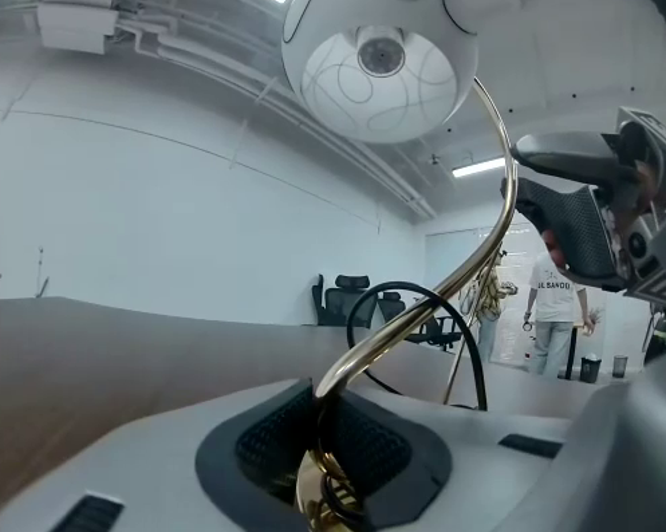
Guess how far the surface at (249,233) is from the lens. Round it. Reply in plain English. Measured from the camera, the surface at (249,233) is 1.8 meters away.
From where this photo was taken, how far away is the surface at (426,268)? Round it. Reply in plain English. From the viewpoint of this photo, the surface at (426,268) is 3.7 meters away.
The surface at (409,145) is how far from the surface at (200,345)? Round it. Reply in plain English. The surface at (200,345) and the surface at (409,145) sit about 3.8 meters from each other.
